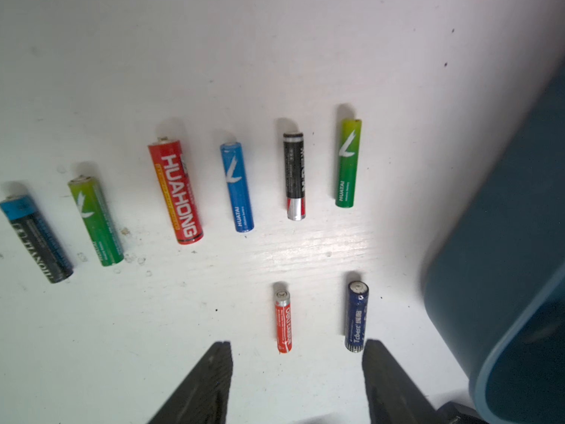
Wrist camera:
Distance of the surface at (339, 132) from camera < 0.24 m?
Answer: yep
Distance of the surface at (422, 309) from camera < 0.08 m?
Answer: nope
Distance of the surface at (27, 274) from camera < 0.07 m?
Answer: nope
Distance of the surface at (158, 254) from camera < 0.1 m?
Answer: nope
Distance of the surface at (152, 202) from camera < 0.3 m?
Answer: yep
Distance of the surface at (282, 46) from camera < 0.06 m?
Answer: nope
